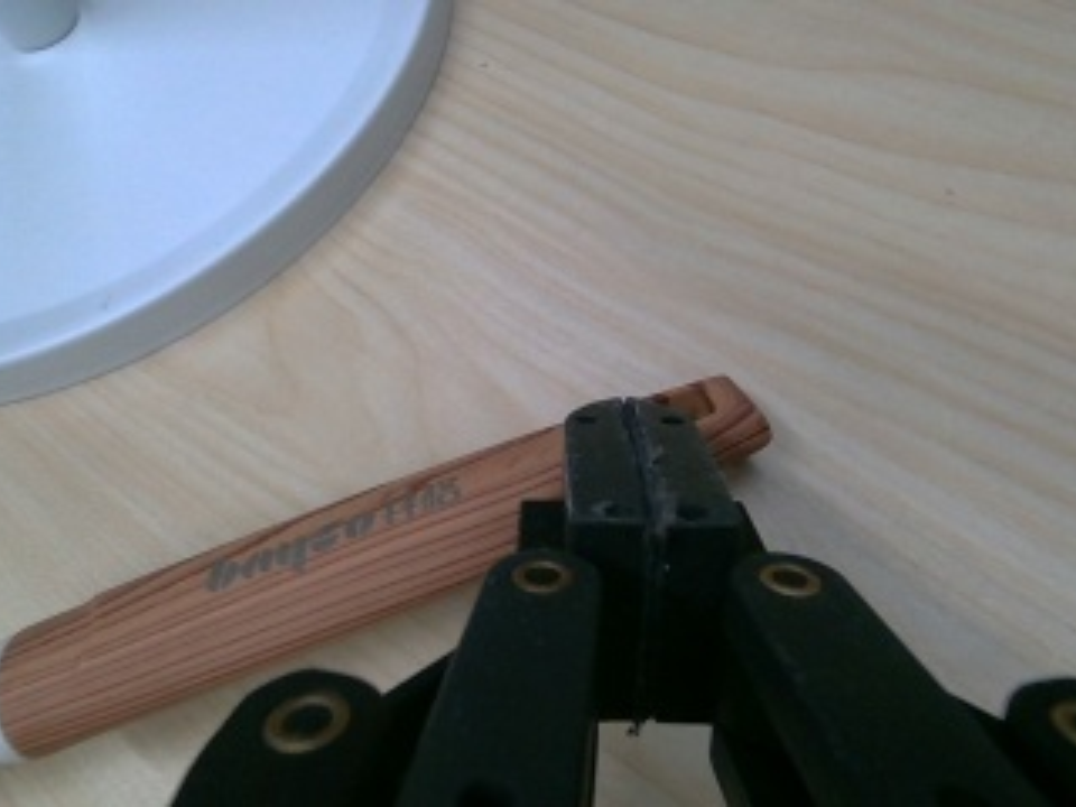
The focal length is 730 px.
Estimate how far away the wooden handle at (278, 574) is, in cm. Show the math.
Actual size ≈ 1.6 cm
Opposite edges: (261, 532), (308, 648)
Size in pixels = √((308 - 261)² + (648 - 532)²) = 125 px
Depth = focal length × actual size / size in pixels = 730 × 1.6 / 125 = 9.3 cm
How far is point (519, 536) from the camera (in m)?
0.086
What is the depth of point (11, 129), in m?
0.174
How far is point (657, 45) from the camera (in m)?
0.171
